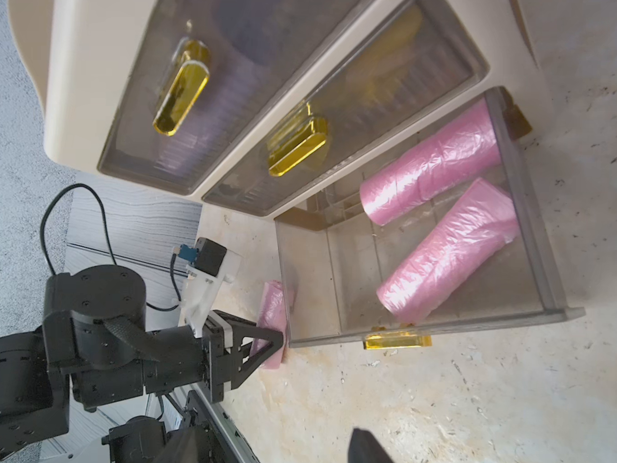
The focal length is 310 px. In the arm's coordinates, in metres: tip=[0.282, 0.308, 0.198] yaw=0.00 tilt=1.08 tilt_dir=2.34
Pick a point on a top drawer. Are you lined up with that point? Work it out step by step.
Top drawer: pixel (236, 28)
Where the gripper would land if lowered vertically: (496, 385)
Offset right in the picture ~ -0.007 m
Offset up in the picture ~ 0.140 m
Picture right, in the arm's axes = (cos(yaw), sin(yaw)) = (cos(0.00), sin(0.00)) = (1.000, 0.000)
Picture up, in the arm's axes = (-sin(yaw), cos(yaw)) = (0.000, 1.000)
Move = offset right * picture right + offset up * picture up = -0.007 * (1.000, 0.000) + 0.140 * (0.000, 1.000) = (-0.007, 0.140) m
Target = tip + move = (0.282, 0.308) + (-0.007, 0.140) = (0.275, 0.448) m
Distance to move = sqrt((-0.007)**2 + 0.140**2) = 0.140 m
Lined up (within 0.02 m)? 0.140 >= 0.02, so no
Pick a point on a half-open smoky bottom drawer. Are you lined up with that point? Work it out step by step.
Half-open smoky bottom drawer: pixel (342, 254)
Where the gripper would land if lowered vertically: (496, 385)
Offset right in the picture ~ -0.124 m
Offset up in the picture ~ 0.106 m
Picture right, in the arm's axes = (cos(yaw), sin(yaw)) = (cos(0.00), sin(0.00)) = (1.000, 0.000)
Picture up, in the arm's axes = (-sin(yaw), cos(yaw)) = (0.000, 1.000)
Move = offset right * picture right + offset up * picture up = -0.124 * (1.000, 0.000) + 0.106 * (0.000, 1.000) = (-0.124, 0.106) m
Target = tip + move = (0.282, 0.308) + (-0.124, 0.106) = (0.158, 0.414) m
Distance to move = sqrt((-0.124)**2 + 0.106**2) = 0.163 m
Lined up (within 0.02 m)? 0.163 >= 0.02, so no
